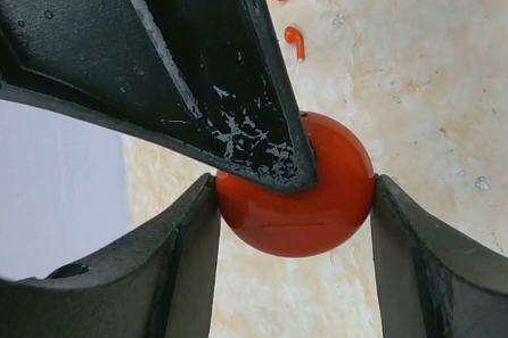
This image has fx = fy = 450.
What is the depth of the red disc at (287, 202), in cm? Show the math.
Physical size ≈ 4.6 cm
Edge pixels: (239, 236), (364, 149)
Size in the image = √((364 − 239)² + (236 − 149)²) = 152 px
Depth = focal length × physical size / size in the image = 450 × 4.6 / 152 = 13.6 cm
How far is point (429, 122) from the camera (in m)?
0.314
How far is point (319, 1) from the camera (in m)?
0.381
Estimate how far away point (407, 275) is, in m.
0.093
